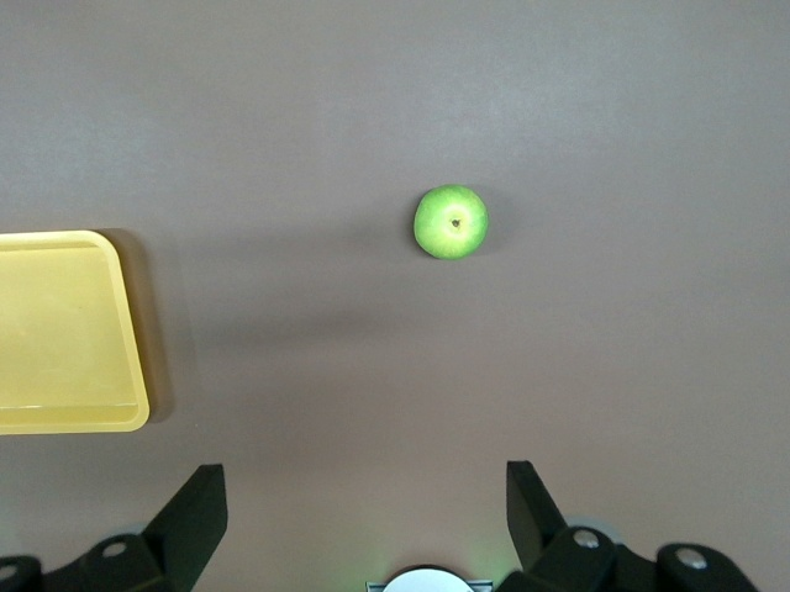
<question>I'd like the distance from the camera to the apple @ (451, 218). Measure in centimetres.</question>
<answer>48.9 cm</answer>
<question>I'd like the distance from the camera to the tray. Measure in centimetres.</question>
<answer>62.4 cm</answer>
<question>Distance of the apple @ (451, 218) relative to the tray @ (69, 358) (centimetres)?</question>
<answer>53.0 cm</answer>
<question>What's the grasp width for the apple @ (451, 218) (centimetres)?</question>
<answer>7.8 cm</answer>
